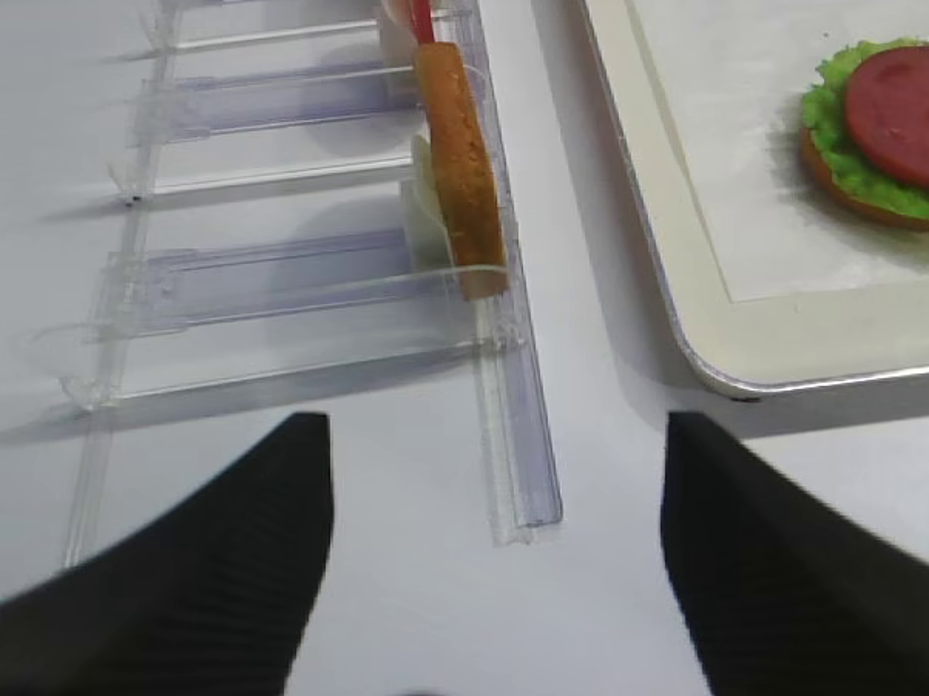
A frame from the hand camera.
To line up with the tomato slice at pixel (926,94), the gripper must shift right.
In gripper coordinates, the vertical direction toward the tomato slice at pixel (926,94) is up.
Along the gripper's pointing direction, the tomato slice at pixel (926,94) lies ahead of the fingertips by 24 cm.
